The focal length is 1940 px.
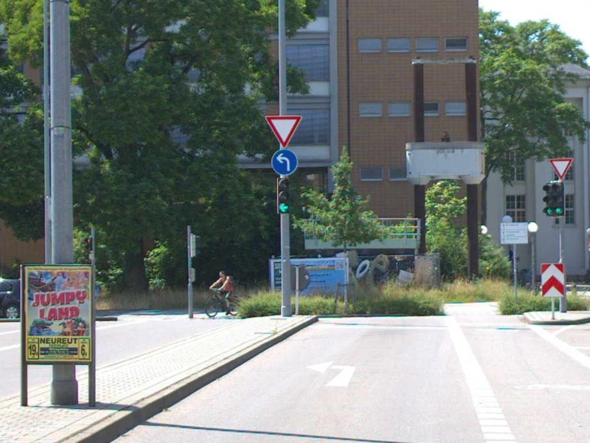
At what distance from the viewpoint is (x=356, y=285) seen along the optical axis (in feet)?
237

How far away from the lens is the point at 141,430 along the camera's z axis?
16505mm

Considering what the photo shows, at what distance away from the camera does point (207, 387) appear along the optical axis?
69.5 feet

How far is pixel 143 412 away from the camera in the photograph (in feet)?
56.6

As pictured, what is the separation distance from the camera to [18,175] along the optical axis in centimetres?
7986

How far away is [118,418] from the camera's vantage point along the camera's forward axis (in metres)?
16.4

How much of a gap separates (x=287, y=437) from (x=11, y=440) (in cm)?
276

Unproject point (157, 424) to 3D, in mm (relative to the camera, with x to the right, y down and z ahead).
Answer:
(-1220, 1788, 17239)

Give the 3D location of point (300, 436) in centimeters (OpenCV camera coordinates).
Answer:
(5, 182, 1648)

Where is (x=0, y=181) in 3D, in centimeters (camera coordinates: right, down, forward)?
(-1204, -161, 7998)

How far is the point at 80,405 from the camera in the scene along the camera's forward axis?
57.5ft

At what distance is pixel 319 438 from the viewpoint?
16327 millimetres

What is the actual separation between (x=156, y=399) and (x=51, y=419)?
7.92 ft

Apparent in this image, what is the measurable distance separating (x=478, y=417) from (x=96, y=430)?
469cm

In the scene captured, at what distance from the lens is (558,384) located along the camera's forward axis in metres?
23.2
